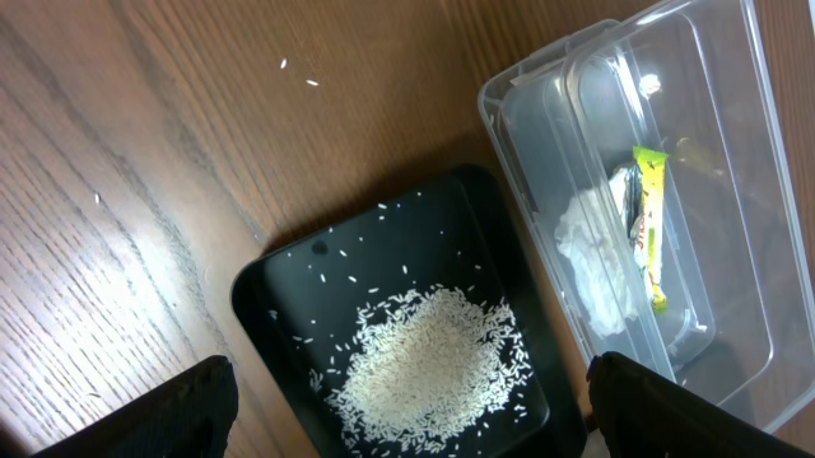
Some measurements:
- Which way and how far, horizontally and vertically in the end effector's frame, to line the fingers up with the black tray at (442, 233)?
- right: 25 mm, then down: 71 mm
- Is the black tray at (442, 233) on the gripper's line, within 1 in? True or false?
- false
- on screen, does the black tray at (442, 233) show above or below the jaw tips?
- above
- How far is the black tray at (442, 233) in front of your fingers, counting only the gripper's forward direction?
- 216 mm
